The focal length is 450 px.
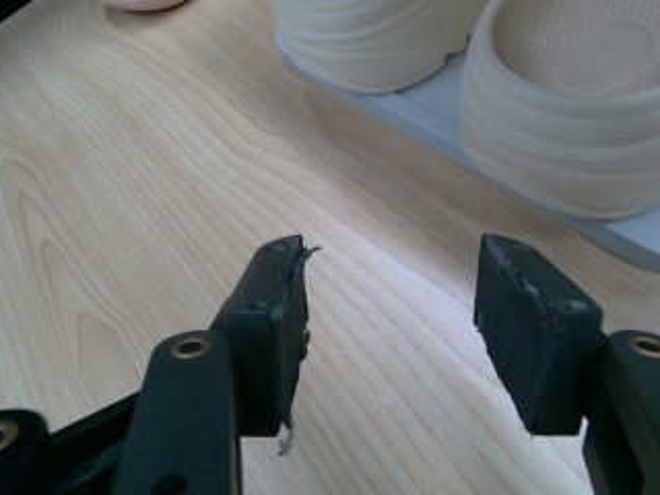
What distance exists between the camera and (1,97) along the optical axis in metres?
0.337

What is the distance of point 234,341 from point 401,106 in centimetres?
16.4

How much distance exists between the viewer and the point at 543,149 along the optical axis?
0.433ft

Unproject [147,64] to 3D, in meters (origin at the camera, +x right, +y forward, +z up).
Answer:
(-0.120, 0.303, 0.121)

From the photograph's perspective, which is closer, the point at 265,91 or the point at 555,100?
the point at 555,100

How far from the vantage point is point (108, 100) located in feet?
0.976

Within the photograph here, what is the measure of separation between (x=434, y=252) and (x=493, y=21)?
0.086 metres

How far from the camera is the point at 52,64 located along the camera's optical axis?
0.339m

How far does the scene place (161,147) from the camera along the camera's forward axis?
0.855 feet

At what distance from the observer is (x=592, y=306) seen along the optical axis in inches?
2.73

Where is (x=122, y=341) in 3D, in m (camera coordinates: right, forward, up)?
(-0.093, 0.207, -0.042)

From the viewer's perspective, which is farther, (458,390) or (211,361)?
(458,390)

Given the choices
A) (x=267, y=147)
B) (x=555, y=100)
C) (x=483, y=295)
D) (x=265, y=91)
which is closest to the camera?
(x=483, y=295)

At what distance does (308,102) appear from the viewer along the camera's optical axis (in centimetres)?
24.3

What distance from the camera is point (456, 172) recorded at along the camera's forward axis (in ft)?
0.642

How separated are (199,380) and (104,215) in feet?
0.704

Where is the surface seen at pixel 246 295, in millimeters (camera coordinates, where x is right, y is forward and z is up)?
(-14, 78, -8)

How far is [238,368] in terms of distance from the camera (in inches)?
2.95

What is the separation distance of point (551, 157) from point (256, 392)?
0.110 m

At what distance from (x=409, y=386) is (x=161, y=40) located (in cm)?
28.4

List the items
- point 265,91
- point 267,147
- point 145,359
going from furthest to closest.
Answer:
1. point 265,91
2. point 267,147
3. point 145,359

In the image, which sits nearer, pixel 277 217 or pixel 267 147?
pixel 277 217

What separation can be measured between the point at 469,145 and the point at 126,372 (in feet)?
0.558
